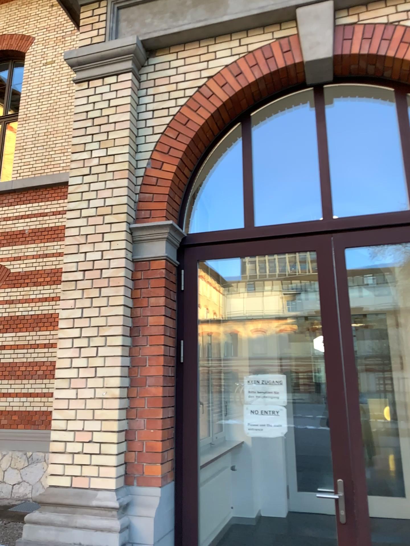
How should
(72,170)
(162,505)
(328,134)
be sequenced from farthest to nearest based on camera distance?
(328,134)
(72,170)
(162,505)

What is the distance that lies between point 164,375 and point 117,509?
0.88m

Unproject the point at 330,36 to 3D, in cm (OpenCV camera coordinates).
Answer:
(94, -171, 334)

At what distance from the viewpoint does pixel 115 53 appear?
3693mm

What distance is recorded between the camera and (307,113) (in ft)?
13.6

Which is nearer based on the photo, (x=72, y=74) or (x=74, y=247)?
(x=74, y=247)

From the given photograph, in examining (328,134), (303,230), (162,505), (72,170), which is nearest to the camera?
(162,505)

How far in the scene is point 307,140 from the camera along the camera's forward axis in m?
4.15

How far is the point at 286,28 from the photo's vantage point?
3.52 metres

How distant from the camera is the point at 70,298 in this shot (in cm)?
329

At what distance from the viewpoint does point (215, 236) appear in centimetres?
350

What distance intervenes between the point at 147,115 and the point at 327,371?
240 centimetres

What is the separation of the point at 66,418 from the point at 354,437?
1.92m

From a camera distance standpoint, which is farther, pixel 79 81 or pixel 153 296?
pixel 79 81

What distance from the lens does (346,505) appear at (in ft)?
9.18

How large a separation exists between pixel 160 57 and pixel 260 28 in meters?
0.85

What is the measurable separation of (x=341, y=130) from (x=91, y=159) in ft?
7.77

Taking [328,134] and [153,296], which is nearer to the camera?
[153,296]

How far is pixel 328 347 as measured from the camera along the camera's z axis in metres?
3.06

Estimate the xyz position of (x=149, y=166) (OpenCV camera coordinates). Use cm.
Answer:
(-43, -79, 353)

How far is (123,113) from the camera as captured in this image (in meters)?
3.58

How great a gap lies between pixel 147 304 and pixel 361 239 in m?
1.58

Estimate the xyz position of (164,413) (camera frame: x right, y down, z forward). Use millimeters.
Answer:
(-277, 1022, 3143)
